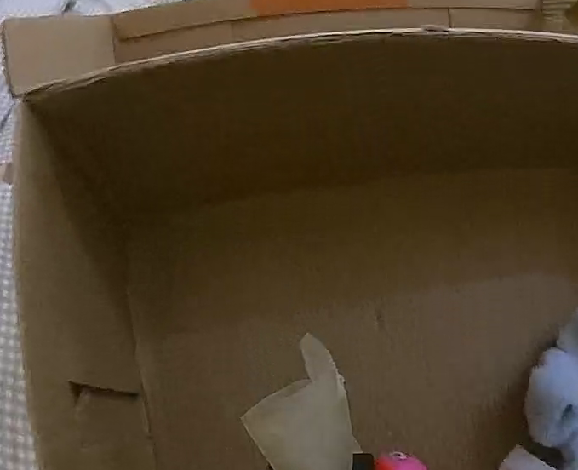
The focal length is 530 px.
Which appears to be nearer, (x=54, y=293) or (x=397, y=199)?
(x=54, y=293)

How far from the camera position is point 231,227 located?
0.235 meters

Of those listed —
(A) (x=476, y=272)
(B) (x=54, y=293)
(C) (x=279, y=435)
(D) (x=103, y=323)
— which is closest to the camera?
(C) (x=279, y=435)

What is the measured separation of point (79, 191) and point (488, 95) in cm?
15.3

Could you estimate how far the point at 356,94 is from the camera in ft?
0.576

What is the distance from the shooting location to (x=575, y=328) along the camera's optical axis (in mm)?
199

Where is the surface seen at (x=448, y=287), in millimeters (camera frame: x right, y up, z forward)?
(72, -22, 229)

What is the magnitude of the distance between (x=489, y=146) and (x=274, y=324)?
0.126m

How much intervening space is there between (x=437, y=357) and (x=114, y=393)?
135 mm

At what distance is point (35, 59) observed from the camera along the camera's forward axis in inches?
6.30

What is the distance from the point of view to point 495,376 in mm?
214

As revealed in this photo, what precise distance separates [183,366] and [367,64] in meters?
0.141

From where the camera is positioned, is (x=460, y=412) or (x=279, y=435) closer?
(x=279, y=435)

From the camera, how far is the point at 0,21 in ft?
1.441

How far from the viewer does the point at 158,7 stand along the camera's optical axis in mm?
299

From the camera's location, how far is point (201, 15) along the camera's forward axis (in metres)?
0.303

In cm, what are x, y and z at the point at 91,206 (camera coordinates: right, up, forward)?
(-7.5, 1.3, 19.1)

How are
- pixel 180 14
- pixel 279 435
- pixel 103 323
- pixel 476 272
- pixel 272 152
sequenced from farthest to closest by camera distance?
1. pixel 180 14
2. pixel 476 272
3. pixel 272 152
4. pixel 103 323
5. pixel 279 435

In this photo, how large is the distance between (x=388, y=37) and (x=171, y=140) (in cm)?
8.2

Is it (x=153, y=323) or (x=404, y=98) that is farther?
(x=153, y=323)

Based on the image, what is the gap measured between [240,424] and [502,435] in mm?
115

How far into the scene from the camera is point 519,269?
9.16 inches

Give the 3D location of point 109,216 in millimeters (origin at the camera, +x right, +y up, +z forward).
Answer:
(-76, 10, 213)
